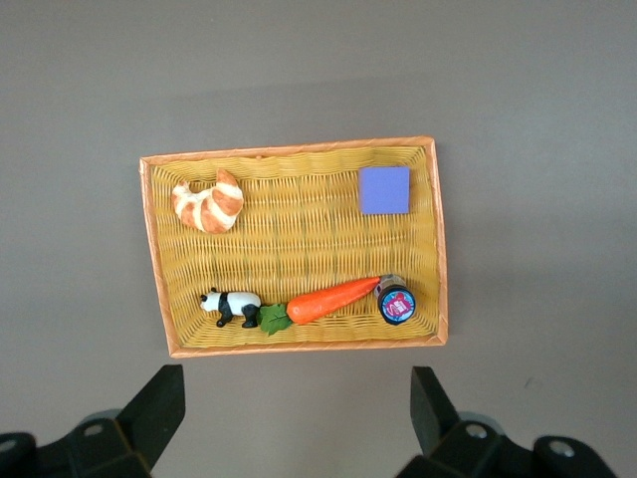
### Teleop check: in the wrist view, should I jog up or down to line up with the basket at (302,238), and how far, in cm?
Up 3.2 cm.

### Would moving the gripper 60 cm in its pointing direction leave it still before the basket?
No.

